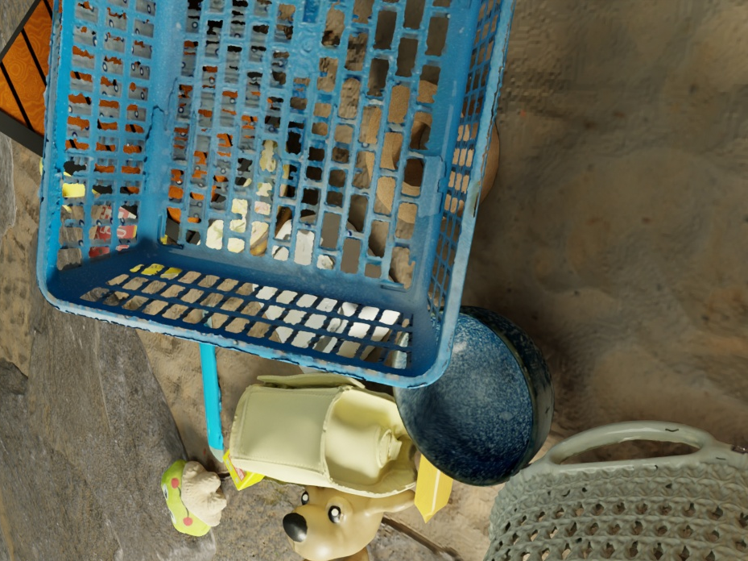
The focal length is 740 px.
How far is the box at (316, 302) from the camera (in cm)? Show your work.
Opposite edges: (277, 233), (387, 335)
Actual size ≈ 11.7 cm
Apparent size = √((387 - 277)² + (335 - 233)²) = 150 px
Depth = focal length × actual size / apparent size = 740 × 11.7 / 150 = 57.7 cm
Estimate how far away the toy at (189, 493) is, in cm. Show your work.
Opposite edges: (193, 460), (194, 536)
Actual size ≈ 8.7 cm
Apparent size = √((194 - 193)² + (536 - 460)²) = 76 px
Depth = focal length × actual size / apparent size = 740 × 8.7 / 76 = 84.7 cm
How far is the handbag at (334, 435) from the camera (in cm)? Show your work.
Opposite edges: (233, 419), (415, 451)
Actual size ≈ 14.5 cm
Apparent size = √((415 - 233)² + (451 - 419)²) = 185 px
Depth = focal length × actual size / apparent size = 740 × 14.5 / 185 = 58.0 cm
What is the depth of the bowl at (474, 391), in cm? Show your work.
Opposite edges: (531, 339), (429, 462)
Actual size ≈ 10.3 cm
Apparent size = √((531 - 429)² + (462 - 339)²) = 160 px
Depth = focal length × actual size / apparent size = 740 × 10.3 / 160 = 47.6 cm
